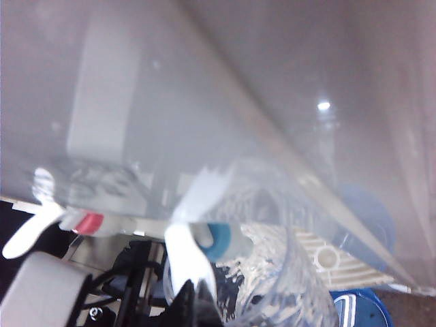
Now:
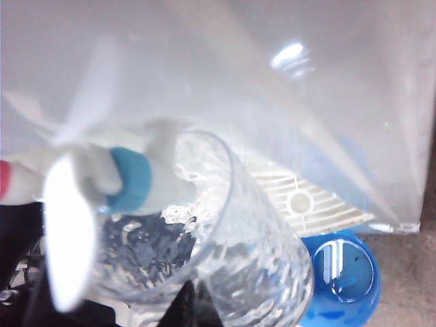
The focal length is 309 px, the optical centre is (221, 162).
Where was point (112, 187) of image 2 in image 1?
[207, 243]
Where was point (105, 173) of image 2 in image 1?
[204, 233]
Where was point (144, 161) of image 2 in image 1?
[226, 224]
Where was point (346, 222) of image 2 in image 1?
[368, 282]
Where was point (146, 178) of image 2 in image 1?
[227, 237]
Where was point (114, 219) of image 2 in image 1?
hidden
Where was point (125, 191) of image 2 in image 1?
[214, 247]
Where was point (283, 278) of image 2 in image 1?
[317, 326]
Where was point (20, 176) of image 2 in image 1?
[110, 215]
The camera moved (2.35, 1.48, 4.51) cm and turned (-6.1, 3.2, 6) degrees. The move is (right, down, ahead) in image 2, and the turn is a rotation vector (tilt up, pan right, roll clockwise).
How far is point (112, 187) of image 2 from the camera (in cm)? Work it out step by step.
In image 1: (207, 243)
Lens distortion: small
Corrected for the turn = (207, 243) rotated by (6.1, -3.2, -6) degrees = (197, 211)
Shift in x = 197 - 112 = 85 px
Pixels from centre = 197 - 221 = -24 px
Depth = (focal length * move right - pixels from centre * move ahead) / shift = (309 * 2.35 - (-24) * 4.51) / 85 = (726.15 - (-108.24)) / 85 = 834.39 / 85 = 9.8 cm
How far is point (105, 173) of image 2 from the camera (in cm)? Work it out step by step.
In image 1: (204, 233)
Lens distortion: small
Corrected for the turn = (204, 233) rotated by (6.1, -3.2, -6) degrees = (193, 202)
Shift in x = 193 - 105 = 88 px
Pixels from centre = 193 - 221 = -28 px
Depth = (focal length * move right - pixels from centre * move ahead) / shift = (309 * 2.35 - (-28) * 4.51) / 88 = (726.15 - (-126.28)) / 88 = 852.43 / 88 = 9.7 cm
